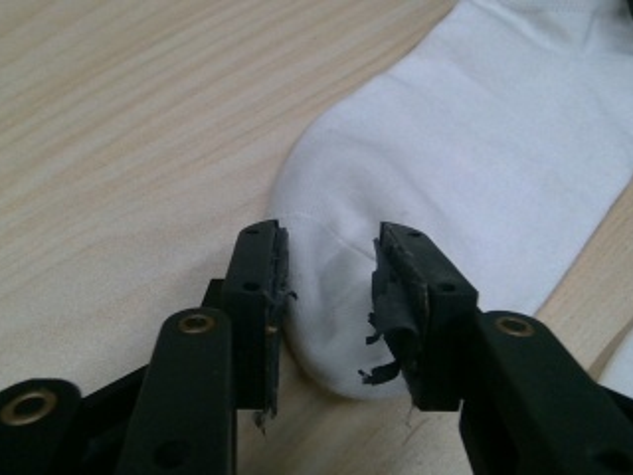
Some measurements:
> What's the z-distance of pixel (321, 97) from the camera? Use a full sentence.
In this image, the depth of pixel (321, 97) is roughly 142 millimeters.
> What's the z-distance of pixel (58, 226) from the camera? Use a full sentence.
In this image, the depth of pixel (58, 226) is roughly 112 millimeters.
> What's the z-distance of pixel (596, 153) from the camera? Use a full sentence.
In this image, the depth of pixel (596, 153) is roughly 146 millimeters.
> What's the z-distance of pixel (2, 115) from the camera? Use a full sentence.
In this image, the depth of pixel (2, 115) is roughly 124 millimeters.
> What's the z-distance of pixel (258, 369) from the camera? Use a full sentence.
In this image, the depth of pixel (258, 369) is roughly 70 millimeters.
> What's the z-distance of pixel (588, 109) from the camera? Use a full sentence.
In this image, the depth of pixel (588, 109) is roughly 154 millimeters.
